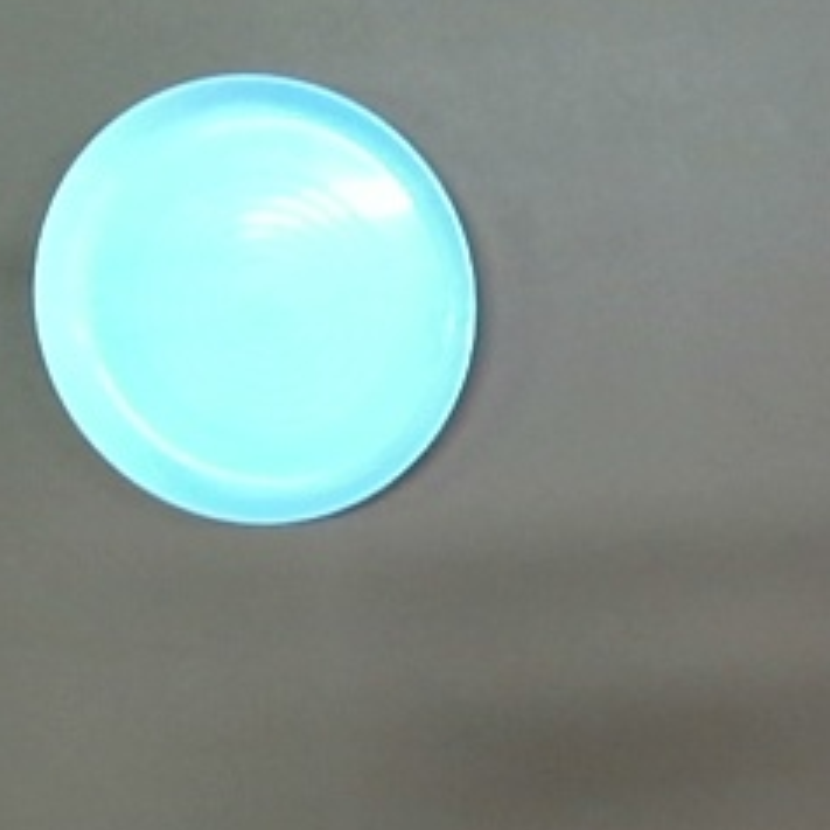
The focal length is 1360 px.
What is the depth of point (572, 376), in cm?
58.8
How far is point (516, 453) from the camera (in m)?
0.594
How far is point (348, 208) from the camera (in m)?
0.572
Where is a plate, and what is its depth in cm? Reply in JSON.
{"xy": [253, 281], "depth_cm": 57.8}
